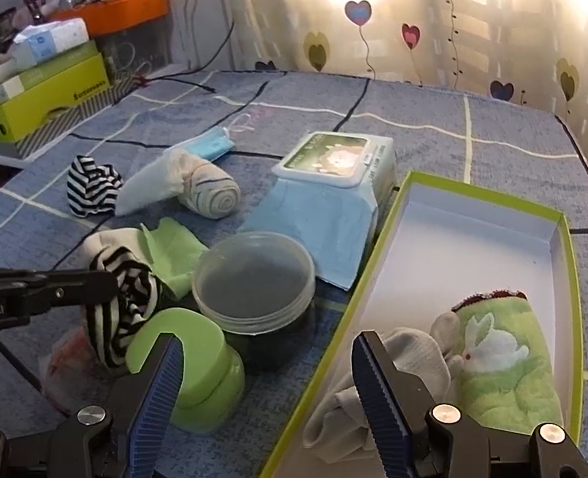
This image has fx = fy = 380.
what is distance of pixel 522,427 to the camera 146 mm
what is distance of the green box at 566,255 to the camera 244 mm
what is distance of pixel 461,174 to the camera 377 mm
